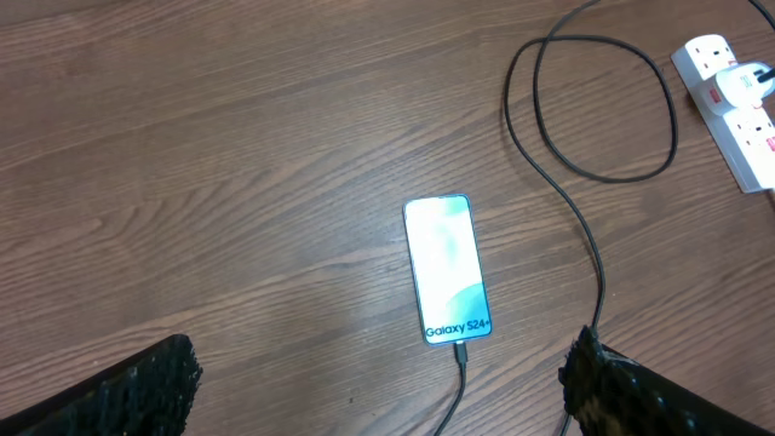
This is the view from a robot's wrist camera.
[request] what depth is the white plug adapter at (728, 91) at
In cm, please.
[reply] 45.5 centimetres
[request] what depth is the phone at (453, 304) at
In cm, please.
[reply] 42.7 centimetres
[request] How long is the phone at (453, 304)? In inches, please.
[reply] 6.2 inches
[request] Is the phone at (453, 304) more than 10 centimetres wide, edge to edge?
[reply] no
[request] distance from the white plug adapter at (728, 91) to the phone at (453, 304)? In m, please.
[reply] 0.408 metres
